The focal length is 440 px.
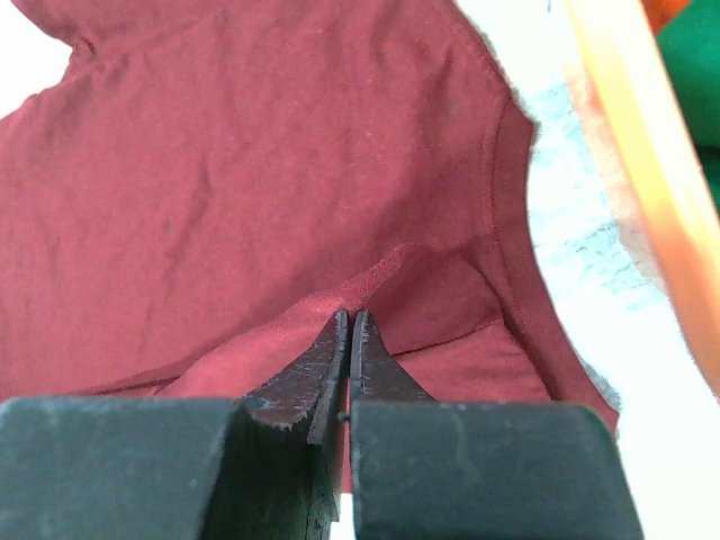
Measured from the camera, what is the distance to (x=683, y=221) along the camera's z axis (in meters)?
0.078

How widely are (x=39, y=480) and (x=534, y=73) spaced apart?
0.833 ft

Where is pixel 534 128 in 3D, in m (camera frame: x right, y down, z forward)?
(0.087, -0.073, 0.232)

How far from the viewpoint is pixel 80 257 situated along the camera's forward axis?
0.345 m

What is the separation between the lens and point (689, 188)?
7.7cm

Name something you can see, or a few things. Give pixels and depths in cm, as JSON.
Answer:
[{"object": "maroon cloth", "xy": [225, 158], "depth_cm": 29.3}]

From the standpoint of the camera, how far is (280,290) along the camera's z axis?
11.50 inches

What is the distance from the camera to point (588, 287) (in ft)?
0.766

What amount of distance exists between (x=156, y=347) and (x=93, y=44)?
22.5 centimetres

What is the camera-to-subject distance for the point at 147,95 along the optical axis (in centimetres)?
30.6

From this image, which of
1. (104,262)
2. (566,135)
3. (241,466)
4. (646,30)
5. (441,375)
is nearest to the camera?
(241,466)

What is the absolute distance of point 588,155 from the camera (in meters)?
0.225

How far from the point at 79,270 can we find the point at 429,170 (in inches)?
11.28

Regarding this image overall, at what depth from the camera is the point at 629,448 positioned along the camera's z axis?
0.237 meters

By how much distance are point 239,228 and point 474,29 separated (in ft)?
0.609

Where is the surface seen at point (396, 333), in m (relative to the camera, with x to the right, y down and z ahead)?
(0.016, 0.038, 0.258)

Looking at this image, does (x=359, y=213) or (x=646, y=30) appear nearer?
(x=646, y=30)

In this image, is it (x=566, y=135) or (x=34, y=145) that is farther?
(x=34, y=145)
